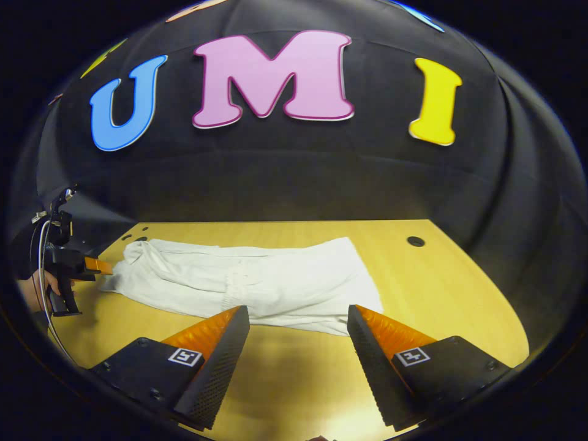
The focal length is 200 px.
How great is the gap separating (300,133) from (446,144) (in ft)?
1.378

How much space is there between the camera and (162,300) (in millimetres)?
301

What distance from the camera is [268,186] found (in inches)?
19.66

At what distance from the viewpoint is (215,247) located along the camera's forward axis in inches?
18.65

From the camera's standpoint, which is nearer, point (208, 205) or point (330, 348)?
point (330, 348)

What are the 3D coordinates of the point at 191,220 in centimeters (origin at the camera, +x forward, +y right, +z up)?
(58.1, -33.7, 0.1)

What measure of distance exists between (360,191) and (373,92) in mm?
303

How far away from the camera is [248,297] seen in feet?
0.970

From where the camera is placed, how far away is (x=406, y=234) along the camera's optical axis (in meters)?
0.514

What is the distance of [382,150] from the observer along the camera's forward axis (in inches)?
16.86

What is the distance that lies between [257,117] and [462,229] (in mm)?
774

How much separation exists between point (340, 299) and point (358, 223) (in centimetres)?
34.0

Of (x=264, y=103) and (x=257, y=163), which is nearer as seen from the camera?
(x=264, y=103)

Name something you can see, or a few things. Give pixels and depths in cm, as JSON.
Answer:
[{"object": "white trousers", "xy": [248, 282], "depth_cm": 33.2}, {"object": "table", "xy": [456, 294], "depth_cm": 27.9}]

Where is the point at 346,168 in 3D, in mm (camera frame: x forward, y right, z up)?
(465, 131, 150)

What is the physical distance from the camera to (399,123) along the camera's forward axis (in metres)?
0.375

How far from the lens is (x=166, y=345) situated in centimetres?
6.6

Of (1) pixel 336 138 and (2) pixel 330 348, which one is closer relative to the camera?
(2) pixel 330 348
